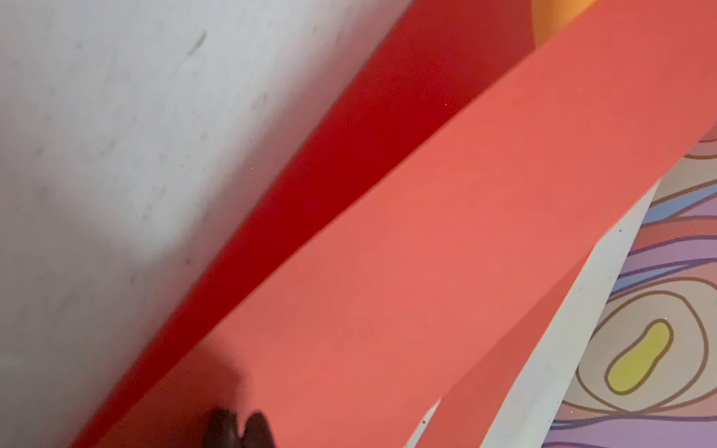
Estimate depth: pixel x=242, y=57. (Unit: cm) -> I'd say 7.4 centimeters.
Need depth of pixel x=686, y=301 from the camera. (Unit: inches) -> That's 27.6 inches.
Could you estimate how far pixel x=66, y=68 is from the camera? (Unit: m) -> That's 0.052 meters.
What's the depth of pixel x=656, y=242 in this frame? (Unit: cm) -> 71.7 centimeters from the camera.
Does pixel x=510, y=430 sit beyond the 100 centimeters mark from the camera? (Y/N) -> N
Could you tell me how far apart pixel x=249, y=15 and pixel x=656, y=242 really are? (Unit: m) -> About 0.735 meters, straight-line.
